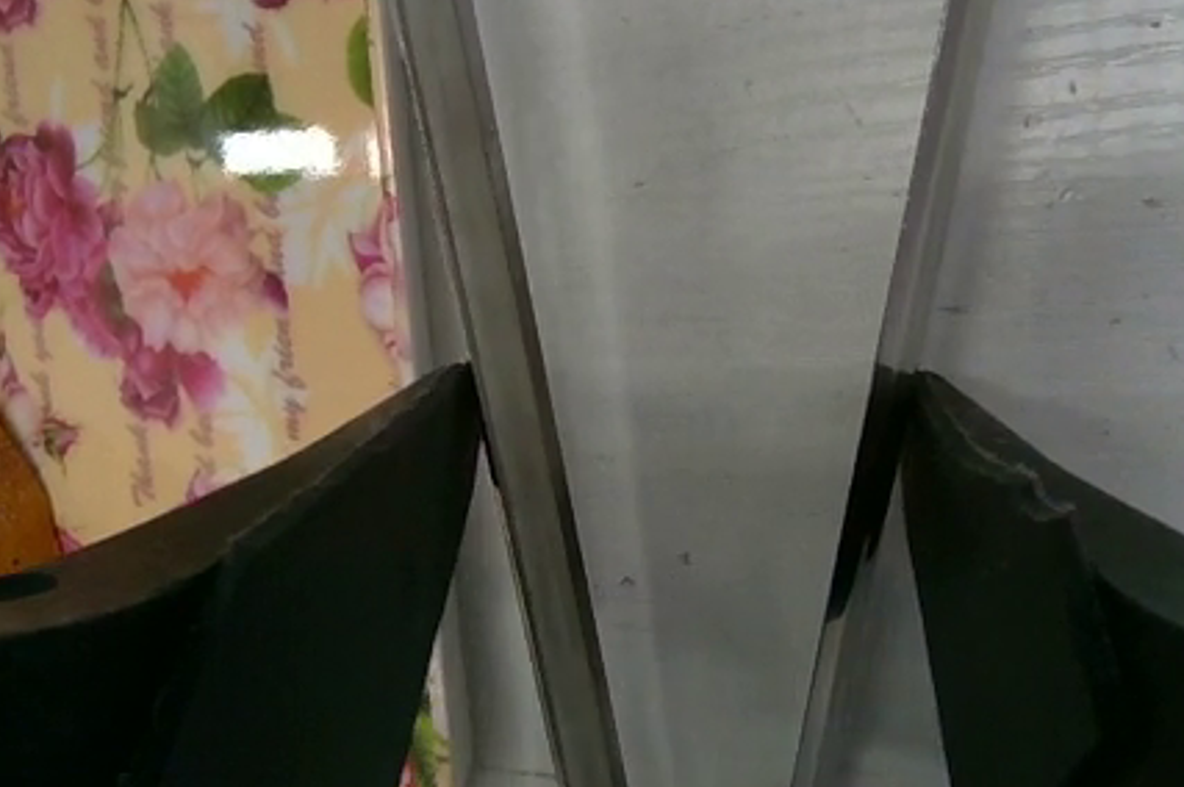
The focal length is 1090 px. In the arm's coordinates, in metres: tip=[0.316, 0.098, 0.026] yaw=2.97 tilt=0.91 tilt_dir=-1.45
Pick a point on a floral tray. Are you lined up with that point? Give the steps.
Floral tray: at (117, 206)
Where the gripper would land if lowered straight down: (718, 390)
Error right in the picture ≈ -0.112 m
Error up in the picture ≈ 0.027 m
Picture right, in the arm's axes = (cos(yaw), sin(yaw)) = (cos(2.97), sin(2.97)) = (-0.985, 0.171)
Picture up, in the arm's axes = (-sin(yaw), cos(yaw)) = (-0.171, -0.985)
Move = error right × picture right + error up × picture up = -0.112 × (-0.985, 0.171) + 0.027 × (-0.171, -0.985) = (0.106, -0.046) m
Goal = tip + move = (0.316, 0.098) + (0.106, -0.046) = (0.422, 0.052) m
Distance to move = √(0.106² + (-0.046)²) = 0.116 m
Lined up (within 0.02 m)? 0.116 ≥ 0.02, so no
